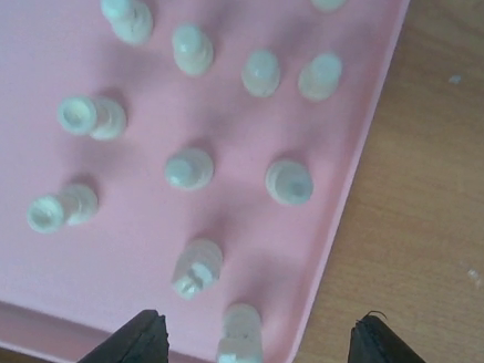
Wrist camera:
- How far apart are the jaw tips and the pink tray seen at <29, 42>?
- Roughly 152 mm.
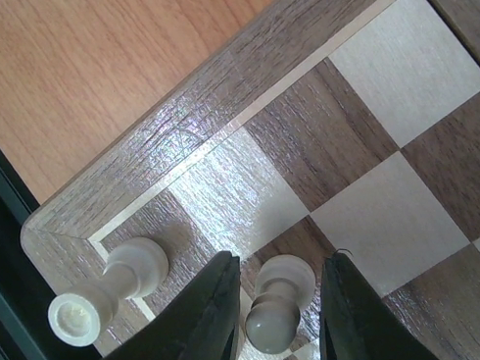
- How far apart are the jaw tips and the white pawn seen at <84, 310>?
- Roughly 48 mm.
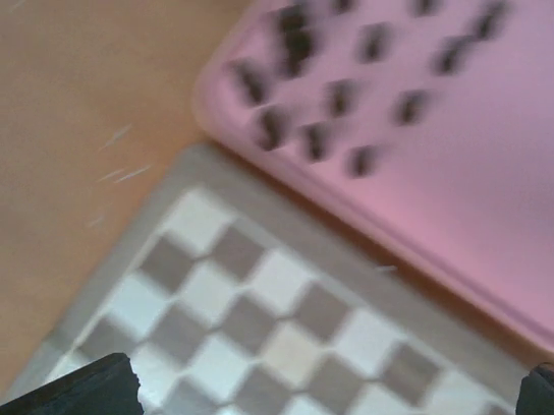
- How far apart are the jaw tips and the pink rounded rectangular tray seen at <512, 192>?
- Roughly 214 mm.
